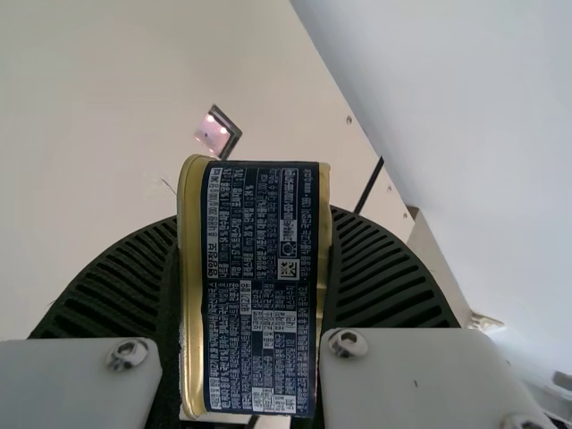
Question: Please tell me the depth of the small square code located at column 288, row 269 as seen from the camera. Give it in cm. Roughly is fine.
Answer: 11

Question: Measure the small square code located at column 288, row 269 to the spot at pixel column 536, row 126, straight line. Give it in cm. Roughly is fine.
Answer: 62

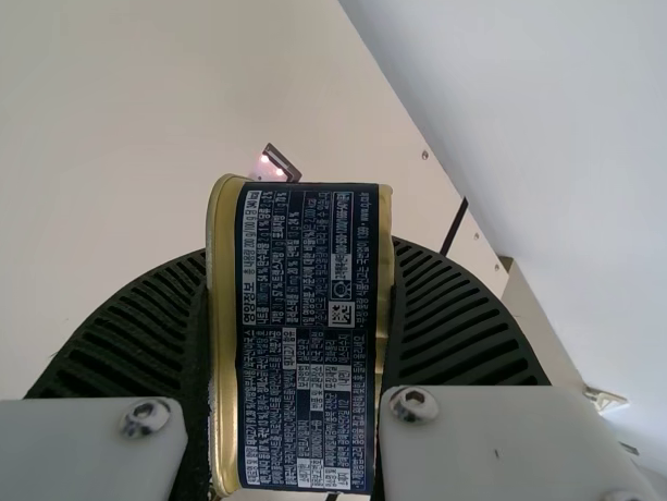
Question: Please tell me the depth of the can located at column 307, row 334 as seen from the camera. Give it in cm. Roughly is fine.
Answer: 11

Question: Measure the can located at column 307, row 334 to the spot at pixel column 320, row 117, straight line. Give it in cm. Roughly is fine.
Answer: 45

